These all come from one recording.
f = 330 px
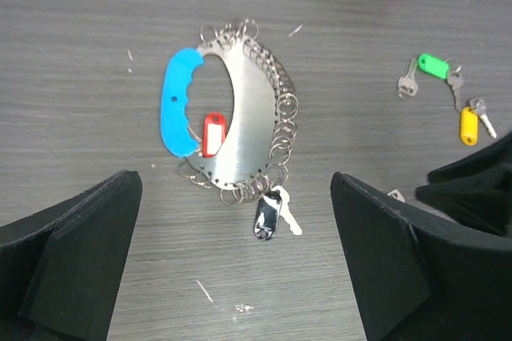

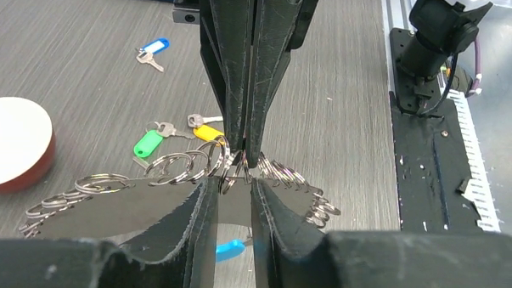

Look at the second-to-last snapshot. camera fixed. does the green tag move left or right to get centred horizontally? left
